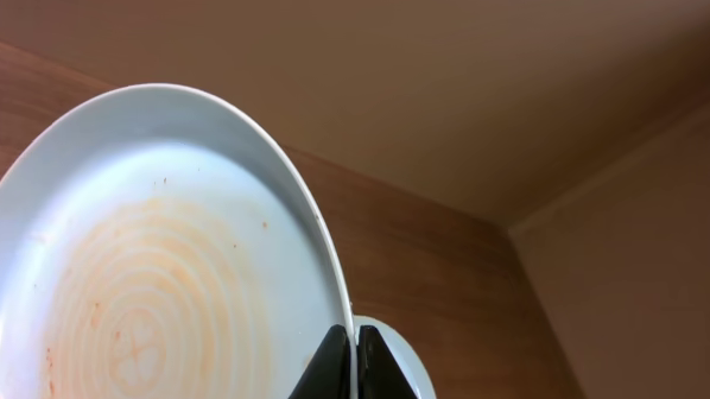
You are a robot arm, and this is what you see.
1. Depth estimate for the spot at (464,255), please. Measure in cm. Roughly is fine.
around 74 cm
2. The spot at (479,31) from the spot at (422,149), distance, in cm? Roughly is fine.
around 21 cm
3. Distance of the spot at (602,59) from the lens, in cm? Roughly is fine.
around 57 cm
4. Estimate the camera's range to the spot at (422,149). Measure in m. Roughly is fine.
around 0.65 m
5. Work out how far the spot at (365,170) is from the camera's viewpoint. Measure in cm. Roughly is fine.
around 67 cm
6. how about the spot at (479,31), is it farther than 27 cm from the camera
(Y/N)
Y
